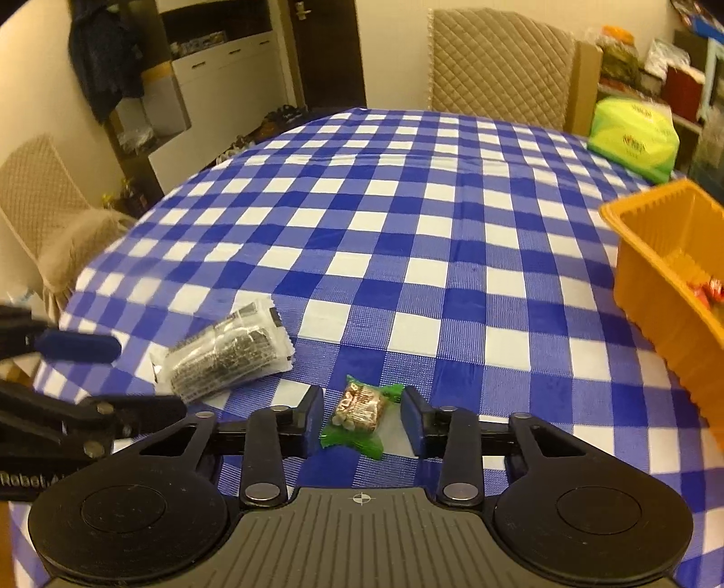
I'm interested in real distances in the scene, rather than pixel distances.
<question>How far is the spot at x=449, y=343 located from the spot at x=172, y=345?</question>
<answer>around 18.2 cm</answer>
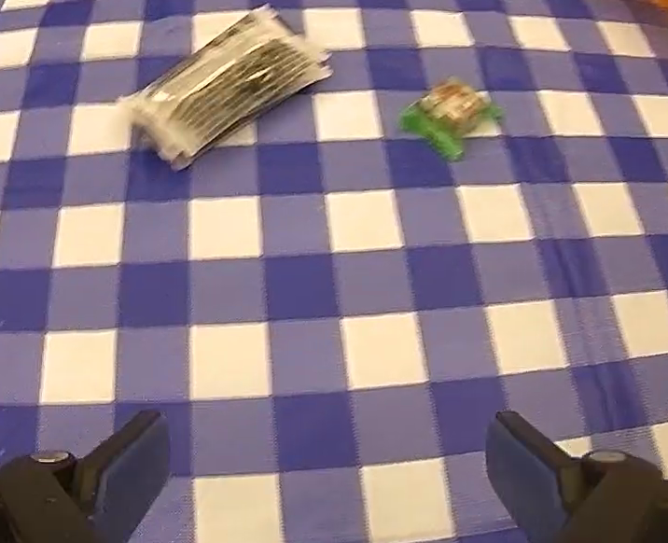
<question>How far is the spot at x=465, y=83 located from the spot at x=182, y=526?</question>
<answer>around 23.3 cm</answer>
